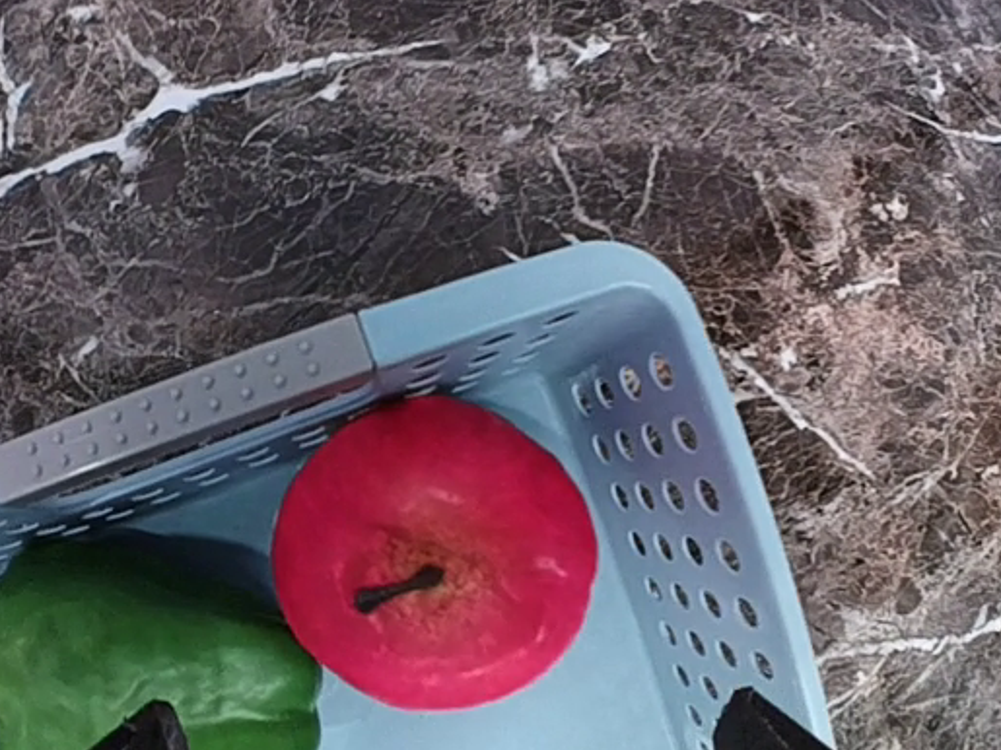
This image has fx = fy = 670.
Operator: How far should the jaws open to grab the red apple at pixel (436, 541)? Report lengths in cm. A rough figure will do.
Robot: 7
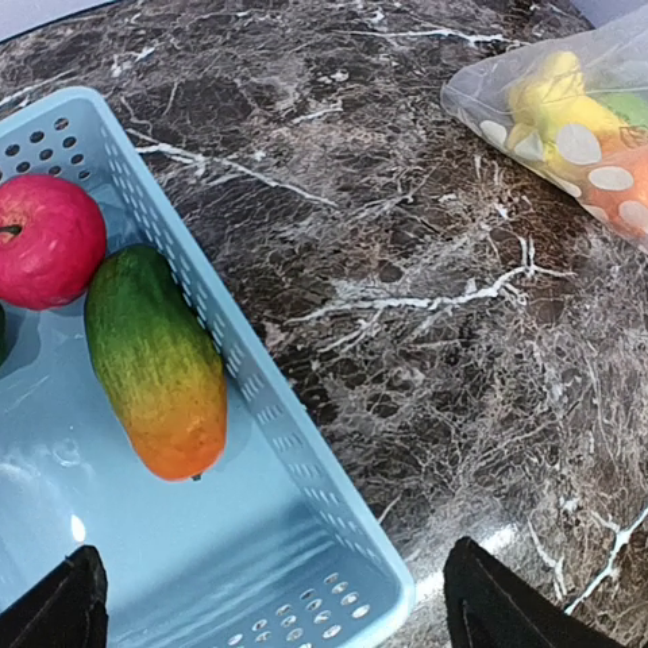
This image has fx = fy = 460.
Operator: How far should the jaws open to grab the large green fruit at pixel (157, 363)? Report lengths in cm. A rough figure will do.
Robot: 5
